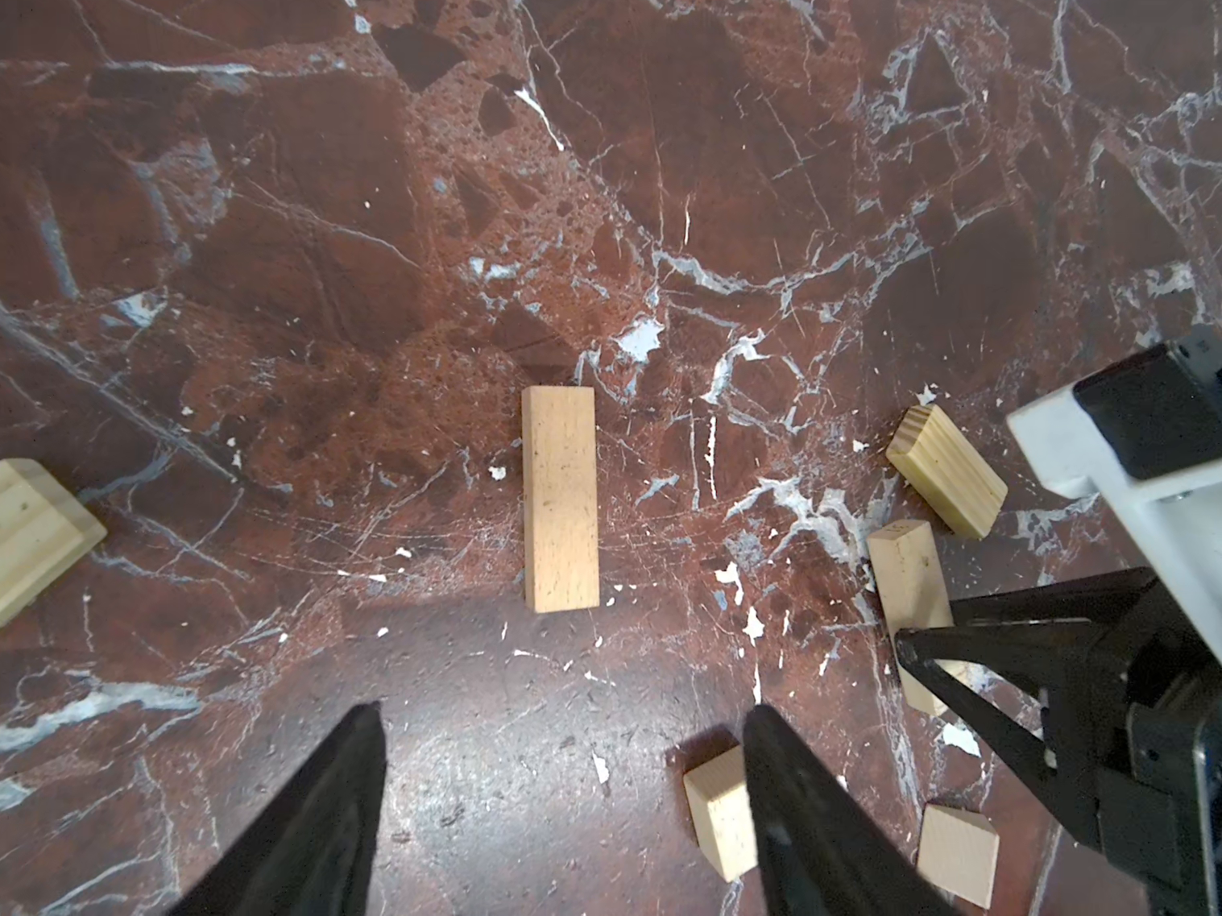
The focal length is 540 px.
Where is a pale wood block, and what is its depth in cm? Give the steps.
Position in the image: (559, 407)
Edge pixels: (524, 500), (596, 498)
Apparent size = √((596 - 524)² + (500 - 498)²) = 72 px
True size ≈ 2.6 cm
Distance from the camera = focal length × true size / apparent size = 540 × 2.6 / 72 = 19.5 cm
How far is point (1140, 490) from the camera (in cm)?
15.4
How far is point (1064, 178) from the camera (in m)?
0.32
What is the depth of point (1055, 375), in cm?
30.5
